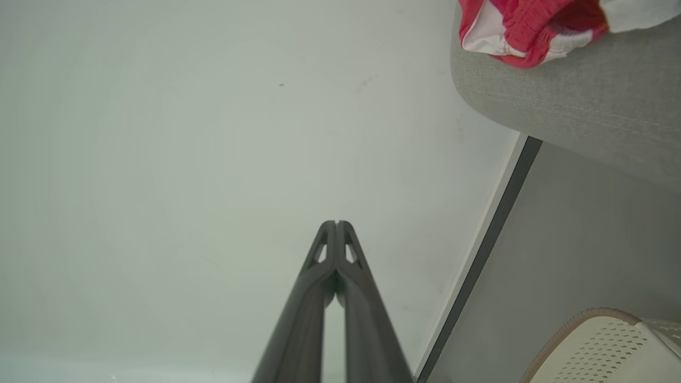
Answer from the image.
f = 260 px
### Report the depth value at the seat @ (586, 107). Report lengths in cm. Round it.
18 cm.

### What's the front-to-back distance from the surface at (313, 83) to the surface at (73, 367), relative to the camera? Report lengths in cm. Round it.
39 cm.

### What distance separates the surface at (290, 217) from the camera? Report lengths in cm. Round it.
65 cm.

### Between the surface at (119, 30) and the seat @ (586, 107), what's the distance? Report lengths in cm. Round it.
69 cm.

